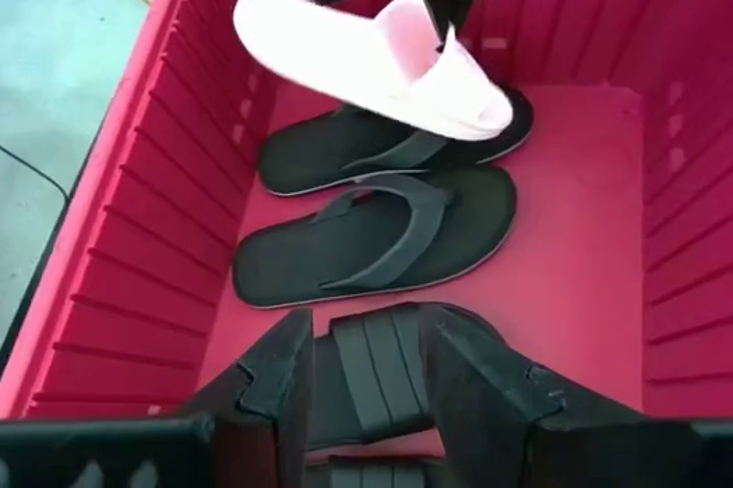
Query: If you compare how far the pink slide and the black flip-flop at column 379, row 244 are from the gripper's fingertips, which one is farther?
Result: the black flip-flop
Query: Moving the pink slide toward the bin at column 617, row 290: is that a move to the left or to the right in this view?
Result: right
Query: Which way, up or down in the image, would the bin at column 617, row 290 have to slide to end up at the pink slide?
Result: up
